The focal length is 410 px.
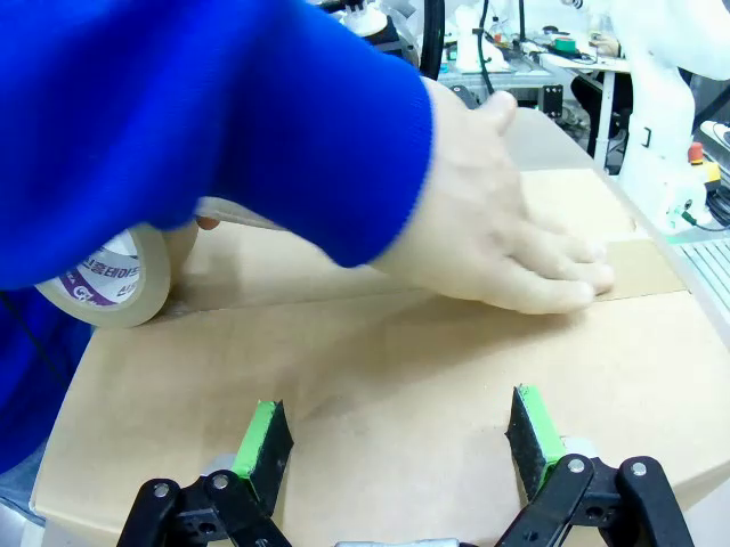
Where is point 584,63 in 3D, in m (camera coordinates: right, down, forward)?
(0.888, -0.876, 1.349)

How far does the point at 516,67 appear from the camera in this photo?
148.6 cm

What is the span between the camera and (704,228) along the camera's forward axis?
563 millimetres

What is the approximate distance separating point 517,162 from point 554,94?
1275mm

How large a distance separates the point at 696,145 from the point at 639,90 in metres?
0.271

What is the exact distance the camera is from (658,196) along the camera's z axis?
555 millimetres

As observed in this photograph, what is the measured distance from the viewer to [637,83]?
0.507m

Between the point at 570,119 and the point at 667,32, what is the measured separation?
2500 mm

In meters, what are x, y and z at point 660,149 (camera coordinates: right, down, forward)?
(0.473, -0.208, 0.519)

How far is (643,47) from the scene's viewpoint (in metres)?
0.462

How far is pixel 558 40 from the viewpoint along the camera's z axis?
1393 millimetres

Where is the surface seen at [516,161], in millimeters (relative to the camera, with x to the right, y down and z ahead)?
(205, -161, 521)

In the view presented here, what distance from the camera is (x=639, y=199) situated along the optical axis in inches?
22.97

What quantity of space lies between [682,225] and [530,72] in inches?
45.86

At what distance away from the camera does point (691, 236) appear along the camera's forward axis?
0.558m

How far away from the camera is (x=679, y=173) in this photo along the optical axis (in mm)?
531

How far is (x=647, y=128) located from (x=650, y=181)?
0.089m

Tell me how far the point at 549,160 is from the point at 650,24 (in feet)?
0.953
